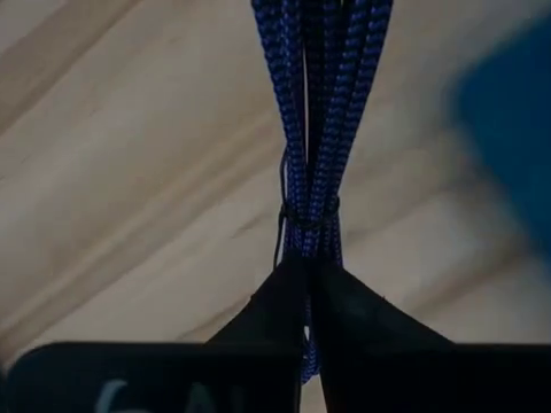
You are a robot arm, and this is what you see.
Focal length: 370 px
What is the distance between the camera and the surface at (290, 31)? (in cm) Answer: It's roughly 6.8 cm from the lens.
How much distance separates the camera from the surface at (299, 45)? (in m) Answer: Close to 0.069 m.
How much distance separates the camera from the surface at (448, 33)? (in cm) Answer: Looks like 18.7 cm.
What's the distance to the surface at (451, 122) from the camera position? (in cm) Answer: It's roughly 19.4 cm from the lens.
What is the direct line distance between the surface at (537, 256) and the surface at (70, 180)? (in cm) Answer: 26.8 cm
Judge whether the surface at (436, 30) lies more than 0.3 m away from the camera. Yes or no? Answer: no
